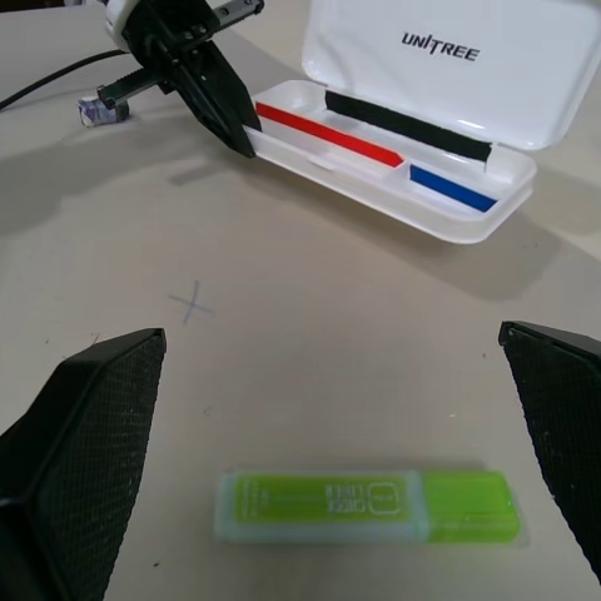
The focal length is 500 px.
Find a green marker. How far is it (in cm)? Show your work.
Position in the image: (264, 507)
Edges: (367, 472), (367, 543)
Size in pixels = 543 - 472 = 71 px
True size ≈ 2.5 cm
Depth = focal length · true size / size in pixels = 500 · 2.5 / 71 = 17.6 cm
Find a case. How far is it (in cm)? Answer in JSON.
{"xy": [495, 71], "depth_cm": 29.0}
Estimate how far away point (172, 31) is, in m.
0.292
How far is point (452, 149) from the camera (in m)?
0.325
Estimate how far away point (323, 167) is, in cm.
29.6
